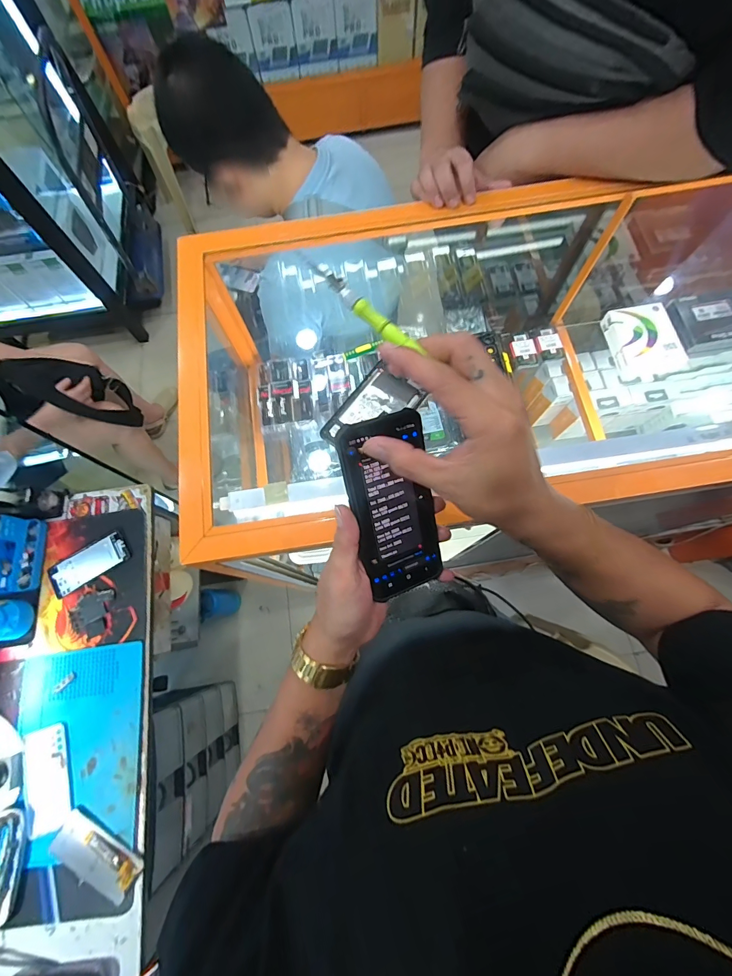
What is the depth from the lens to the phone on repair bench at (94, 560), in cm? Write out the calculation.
Opposite edges: (52, 585), (126, 543)
Real size across the view ≈ 17.9 cm
Apparent size = √((126 − 52)² + (585 − 543)²) = 85 px
Focal length ≈ 390 px
Depth = focal length × real size / apparent size = 390 × 17.9 / 85 = 82.1 cm
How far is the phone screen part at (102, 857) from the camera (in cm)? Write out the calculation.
Opposite edges: (59, 829), (131, 887)
Real size across the view ≈ 15.8 cm
Apparent size = √((131 − 59)² + (887 − 829)²) = 92 px
Depth = focal length × real size / apparent size = 390 × 15.8 / 92 = 67.0 cm
